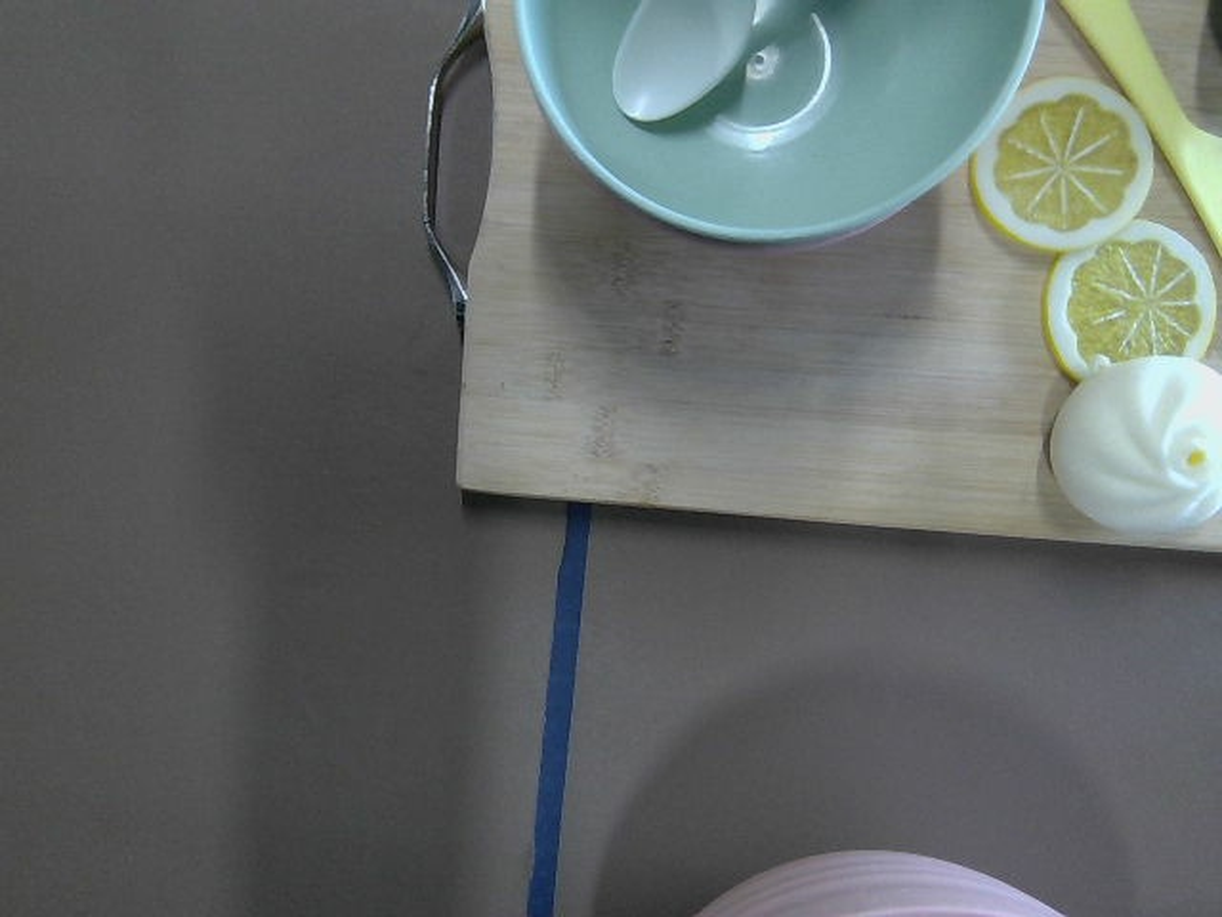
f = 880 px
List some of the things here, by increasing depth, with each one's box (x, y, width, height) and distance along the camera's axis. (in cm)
1. green bowl: [516, 0, 528, 243]; 27.8 cm
2. lemon slice: [970, 76, 183, 176]; 30.1 cm
3. lemon slice: [1044, 220, 172, 160]; 30.4 cm
4. wooden cutting board: [458, 0, 764, 550]; 30.9 cm

